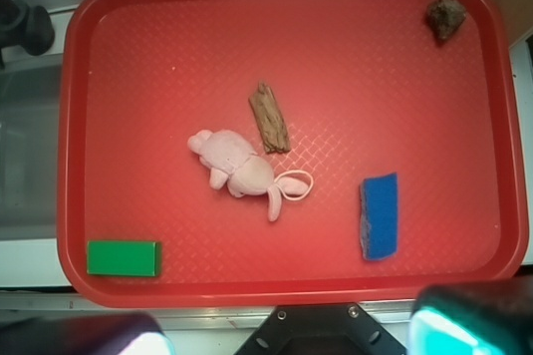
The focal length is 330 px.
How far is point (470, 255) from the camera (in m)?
0.28
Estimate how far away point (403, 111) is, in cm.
29.2
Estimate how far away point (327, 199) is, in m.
0.28
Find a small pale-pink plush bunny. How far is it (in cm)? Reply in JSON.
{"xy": [240, 169], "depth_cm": 25.5}
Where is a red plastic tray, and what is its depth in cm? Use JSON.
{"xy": [290, 291], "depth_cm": 26.8}
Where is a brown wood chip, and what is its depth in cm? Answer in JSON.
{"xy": [269, 119], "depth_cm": 28.2}
